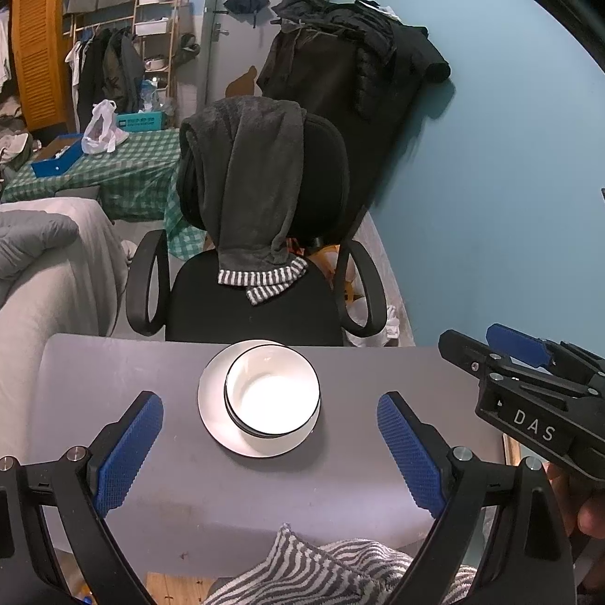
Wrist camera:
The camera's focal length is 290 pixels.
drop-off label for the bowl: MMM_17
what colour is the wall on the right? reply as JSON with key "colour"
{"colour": "blue"}

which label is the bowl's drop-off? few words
Label MMM_17

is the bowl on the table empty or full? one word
Empty

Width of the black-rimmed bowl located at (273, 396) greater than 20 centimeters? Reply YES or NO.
NO

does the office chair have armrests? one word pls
Yes

